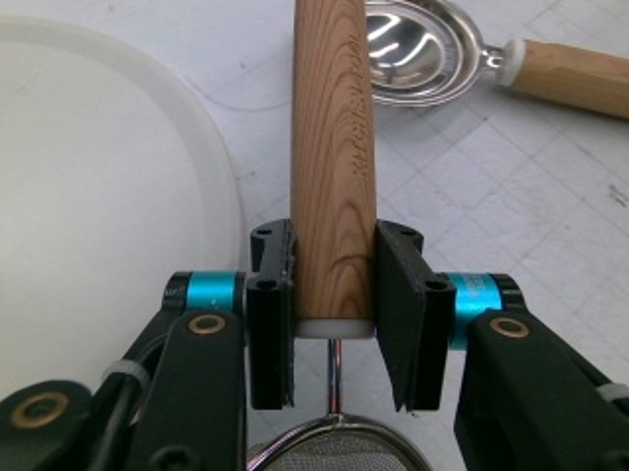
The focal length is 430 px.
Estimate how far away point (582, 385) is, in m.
0.054
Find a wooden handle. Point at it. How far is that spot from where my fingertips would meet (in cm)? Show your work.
Where the fingertips would meet: pixel (331, 259), depth ≈ 11.2 cm
Wooden handle: pixel (334, 178), depth ≈ 8.3 cm
Ahead = object depth - fingertip depth = 8.3 - 11.2 = -2.9 cm
Right of the fingertips ≈ -0.2 cm
Down from the fingertips ≈ -1.8 cm
Distance = √(ahead² + right² + down²) = √((-2.9)² + (-0.2)² + (-1.8)²) = 3.4 cm
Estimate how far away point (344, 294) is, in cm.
8.3
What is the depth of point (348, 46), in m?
0.093
